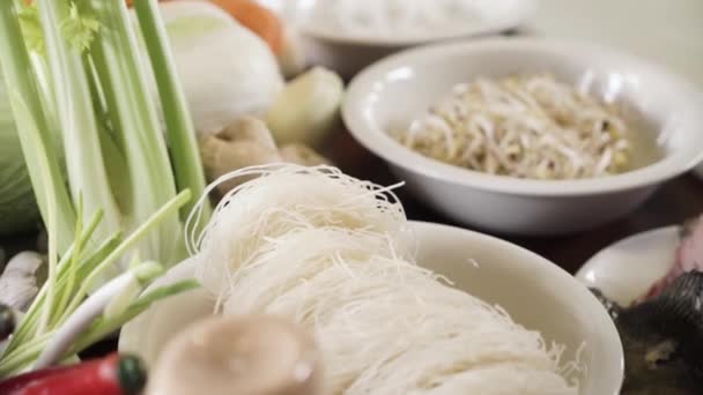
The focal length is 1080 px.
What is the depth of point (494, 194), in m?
0.486
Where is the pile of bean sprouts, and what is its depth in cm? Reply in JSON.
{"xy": [523, 129], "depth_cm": 55.6}
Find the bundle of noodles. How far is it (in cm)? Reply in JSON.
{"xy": [288, 213], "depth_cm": 40.2}
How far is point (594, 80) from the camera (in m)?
0.613
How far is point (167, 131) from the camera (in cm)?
45.2
